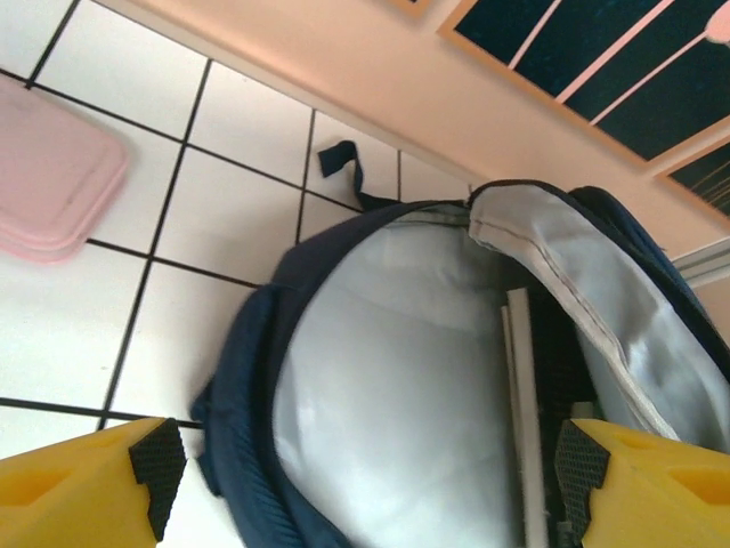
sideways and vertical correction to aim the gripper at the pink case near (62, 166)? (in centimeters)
17.5 centimeters to the left, then 1.5 centimeters up.

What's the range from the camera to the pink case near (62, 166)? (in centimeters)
25.7 centimeters.

